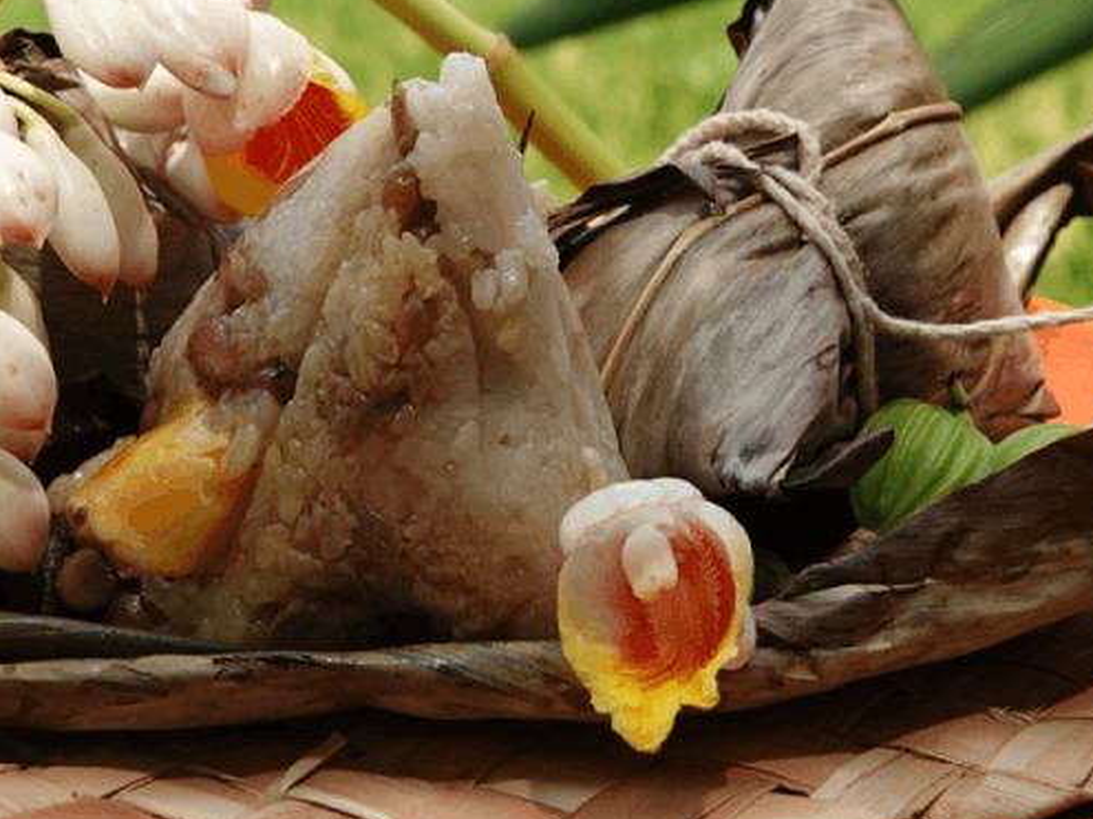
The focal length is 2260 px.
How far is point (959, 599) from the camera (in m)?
0.30
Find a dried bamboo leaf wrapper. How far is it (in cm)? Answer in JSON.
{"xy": [762, 288], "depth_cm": 33.7}
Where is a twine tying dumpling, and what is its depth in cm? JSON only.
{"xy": [851, 266], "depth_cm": 34.0}
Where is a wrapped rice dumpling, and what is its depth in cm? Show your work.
Location: (367, 405)
Endpoints: (239, 643), (508, 135)
Apparent size = √((508 - 239)² + (643 - 135)²) = 575 px
Actual size ≈ 7.8 cm
Distance = focal length · actual size / apparent size = 2260 · 7.8 / 575 = 30.7 cm
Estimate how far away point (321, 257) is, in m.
0.31
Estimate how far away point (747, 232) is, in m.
0.35
